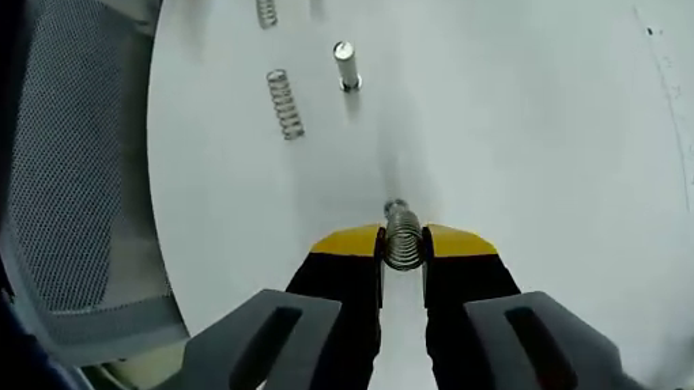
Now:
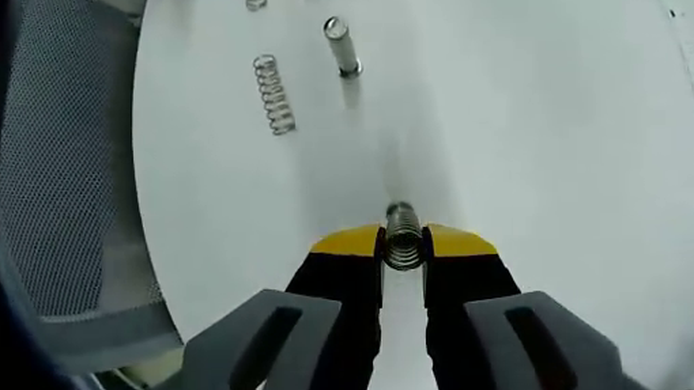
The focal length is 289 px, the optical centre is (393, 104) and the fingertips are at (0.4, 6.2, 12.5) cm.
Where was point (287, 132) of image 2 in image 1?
[296, 137]
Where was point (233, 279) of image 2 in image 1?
[237, 275]
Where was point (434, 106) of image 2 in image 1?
[425, 118]
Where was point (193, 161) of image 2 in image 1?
[207, 163]
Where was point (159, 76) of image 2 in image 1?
[174, 88]
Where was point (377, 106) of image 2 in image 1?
[376, 117]
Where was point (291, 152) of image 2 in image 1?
[297, 157]
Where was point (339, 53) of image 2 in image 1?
[344, 71]
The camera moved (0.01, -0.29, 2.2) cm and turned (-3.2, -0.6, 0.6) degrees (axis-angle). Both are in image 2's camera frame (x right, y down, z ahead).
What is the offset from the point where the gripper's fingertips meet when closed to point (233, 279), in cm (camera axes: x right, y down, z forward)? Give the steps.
Same point in image 1: (237, 275)
Lens distortion: too large to triangulate
Estimated depth ≈ 14.6 cm
Right of the camera ≈ -10.8 cm
Down from the camera ≈ 11.8 cm
From the fingertips = (right, down, depth) - fingertips = (-10.8, 11.8, 14.6) - (0.4, 6.2, 12.5) = (-11.2, 5.6, 2.1) cm
Between the fingers? no
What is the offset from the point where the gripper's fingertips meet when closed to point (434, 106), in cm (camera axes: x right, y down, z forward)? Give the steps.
Same point in image 1: (425, 118)
Lens distortion: small
With the camera's turn undone = (425, 118) rotated by (3.2, 0.6, -0.6) degrees = (428, 102)
Shift in x = 428 - 434 = -6 px, too small to triangulate
Estimated depth ≈ 17.9 cm
Right of the camera = (x - centre x) × depth / focal length = (434 - 393) × 17.9 / 289 = 2.5 cm
Down from the camera = (y - centre y) × depth / focal length = (106 - 104) × 17.9 / 289 = 0.1 cm
From the fingertips = (right, down, depth) - fingertips = (2.5, 0.1, 17.9) - (0.4, 6.2, 12.5) = (2.1, -6.1, 5.4) cm
Between the fingers? no
